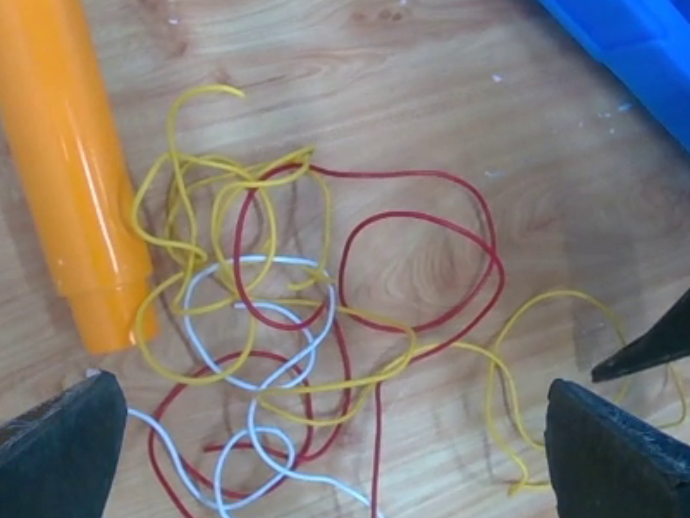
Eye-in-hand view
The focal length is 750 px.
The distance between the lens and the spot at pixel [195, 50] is 26.8 centimetres.
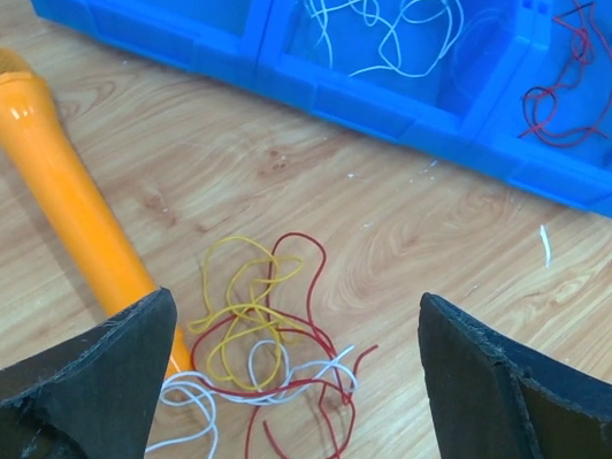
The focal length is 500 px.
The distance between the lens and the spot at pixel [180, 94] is 36.3 centimetres.
